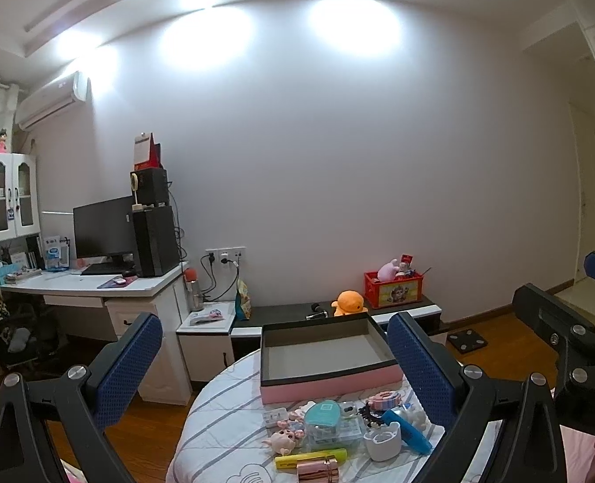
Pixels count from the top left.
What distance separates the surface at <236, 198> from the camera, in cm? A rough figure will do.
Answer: 158cm
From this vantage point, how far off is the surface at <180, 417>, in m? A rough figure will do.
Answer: 1.14m
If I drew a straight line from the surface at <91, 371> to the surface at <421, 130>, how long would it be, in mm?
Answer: 1916mm
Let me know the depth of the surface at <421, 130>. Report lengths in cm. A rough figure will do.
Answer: 157cm
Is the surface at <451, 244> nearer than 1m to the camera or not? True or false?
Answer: false
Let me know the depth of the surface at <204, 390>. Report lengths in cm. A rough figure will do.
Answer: 47cm
